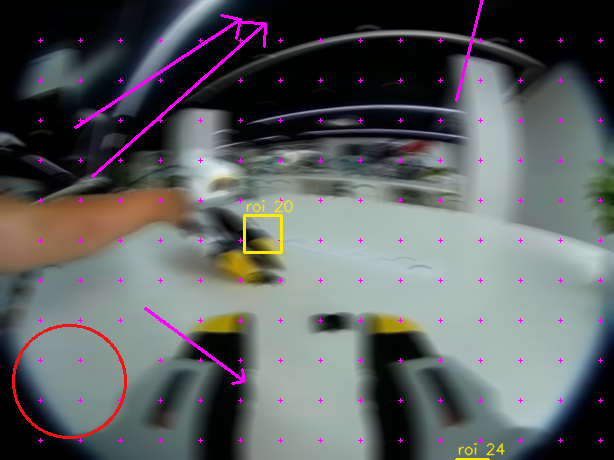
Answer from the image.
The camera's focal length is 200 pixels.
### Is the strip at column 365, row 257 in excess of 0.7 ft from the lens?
Yes.

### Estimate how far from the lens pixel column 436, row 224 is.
1.6 ft.

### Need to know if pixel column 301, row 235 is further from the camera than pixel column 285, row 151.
No.

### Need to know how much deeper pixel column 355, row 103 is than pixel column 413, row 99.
2.4 ft.

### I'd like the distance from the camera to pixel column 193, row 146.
12.4 ft.

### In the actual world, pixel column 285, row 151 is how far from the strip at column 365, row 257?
16.0 ft.

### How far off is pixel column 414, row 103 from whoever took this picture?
10.5 ft.

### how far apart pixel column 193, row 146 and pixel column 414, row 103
16.1 ft.

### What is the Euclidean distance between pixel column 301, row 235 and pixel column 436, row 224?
1.2 ft.

